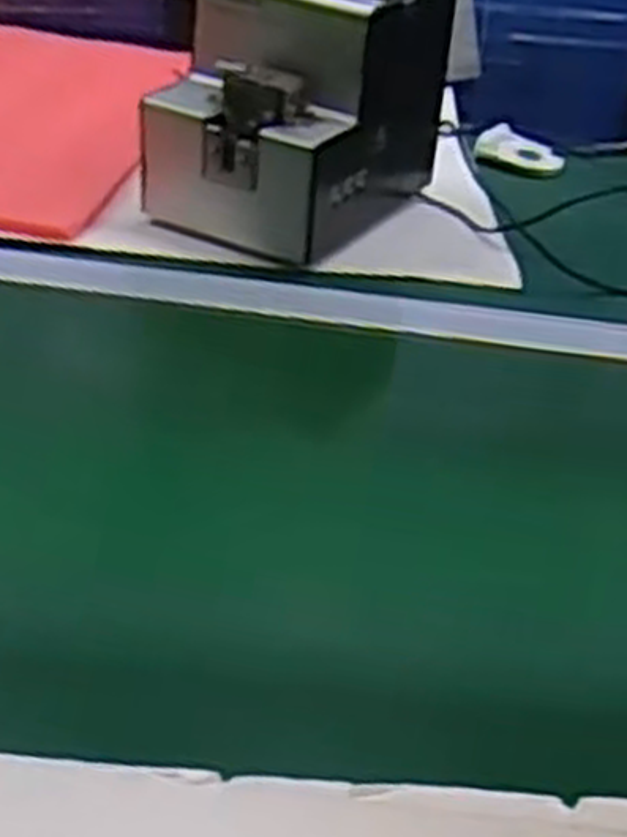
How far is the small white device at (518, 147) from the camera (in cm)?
100.0
